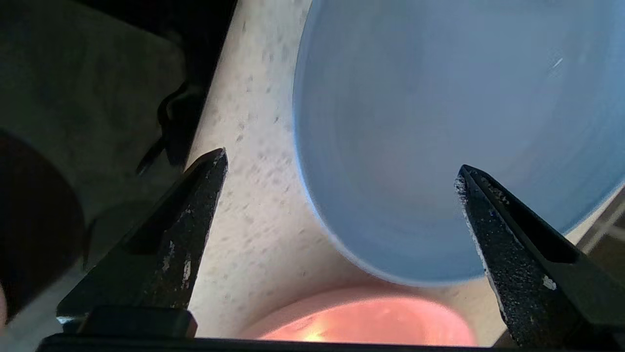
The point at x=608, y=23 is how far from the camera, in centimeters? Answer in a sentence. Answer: The camera sees the point at x=608, y=23 at a depth of 17.4 cm.
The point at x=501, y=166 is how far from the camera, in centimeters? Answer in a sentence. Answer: The camera sees the point at x=501, y=166 at a depth of 19.2 cm.
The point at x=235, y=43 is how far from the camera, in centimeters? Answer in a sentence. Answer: The camera sees the point at x=235, y=43 at a depth of 13.0 cm.
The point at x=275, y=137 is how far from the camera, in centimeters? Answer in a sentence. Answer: The camera sees the point at x=275, y=137 at a depth of 15.0 cm.
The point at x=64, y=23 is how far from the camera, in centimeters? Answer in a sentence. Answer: The camera sees the point at x=64, y=23 at a depth of 10.8 cm.
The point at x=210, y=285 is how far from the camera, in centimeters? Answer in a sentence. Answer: The camera sees the point at x=210, y=285 at a depth of 17.0 cm.
